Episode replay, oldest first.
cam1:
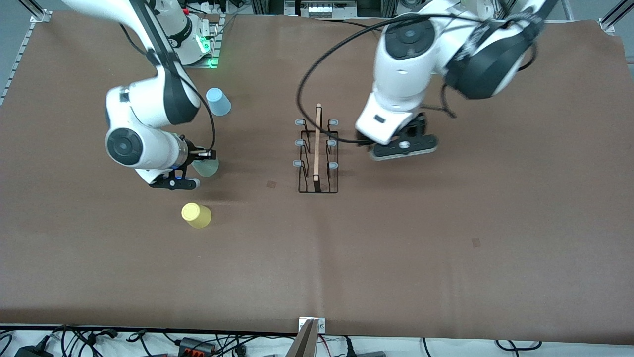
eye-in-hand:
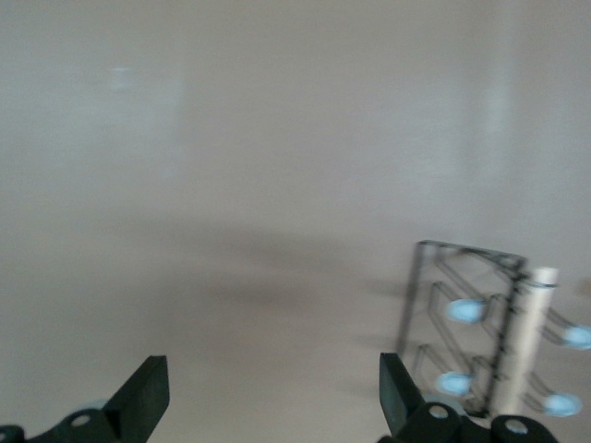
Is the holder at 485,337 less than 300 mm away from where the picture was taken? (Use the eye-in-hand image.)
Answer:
nope
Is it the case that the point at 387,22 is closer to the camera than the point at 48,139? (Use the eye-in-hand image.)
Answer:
yep
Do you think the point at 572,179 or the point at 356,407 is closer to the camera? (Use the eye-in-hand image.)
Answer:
the point at 572,179
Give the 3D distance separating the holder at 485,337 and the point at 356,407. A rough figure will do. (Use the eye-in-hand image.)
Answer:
~205 mm
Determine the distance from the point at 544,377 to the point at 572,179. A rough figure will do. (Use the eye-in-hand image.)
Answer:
~263 mm
